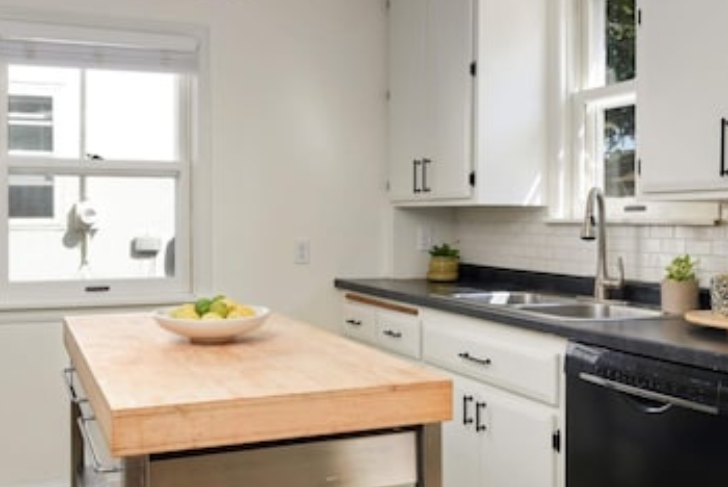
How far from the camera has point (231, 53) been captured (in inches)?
147

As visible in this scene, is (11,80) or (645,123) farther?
(11,80)

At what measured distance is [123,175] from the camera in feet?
11.8

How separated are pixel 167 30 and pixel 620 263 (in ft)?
7.24

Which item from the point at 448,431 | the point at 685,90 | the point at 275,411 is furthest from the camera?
the point at 448,431

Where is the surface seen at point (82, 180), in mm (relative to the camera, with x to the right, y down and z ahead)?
(-1285, -289, 3526)

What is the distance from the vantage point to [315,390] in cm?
144

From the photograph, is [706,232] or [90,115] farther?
[90,115]

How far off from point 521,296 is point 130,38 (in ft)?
6.79

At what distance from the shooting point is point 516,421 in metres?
2.66

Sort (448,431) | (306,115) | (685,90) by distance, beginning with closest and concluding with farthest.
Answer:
1. (685,90)
2. (448,431)
3. (306,115)

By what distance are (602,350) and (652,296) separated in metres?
0.83

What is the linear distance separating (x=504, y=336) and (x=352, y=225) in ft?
4.91

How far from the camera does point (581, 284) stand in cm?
338

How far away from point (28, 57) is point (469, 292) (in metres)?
2.17

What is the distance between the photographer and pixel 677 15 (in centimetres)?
244

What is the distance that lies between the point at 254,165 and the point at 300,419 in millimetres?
2531

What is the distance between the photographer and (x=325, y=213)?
400 cm

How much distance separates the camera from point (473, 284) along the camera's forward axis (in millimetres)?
3945

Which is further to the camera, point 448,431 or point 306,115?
point 306,115

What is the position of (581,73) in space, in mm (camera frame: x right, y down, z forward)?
(905, -713, 3425)

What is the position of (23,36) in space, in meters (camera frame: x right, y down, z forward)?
(-1.47, -0.89, 3.31)

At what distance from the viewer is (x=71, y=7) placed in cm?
341
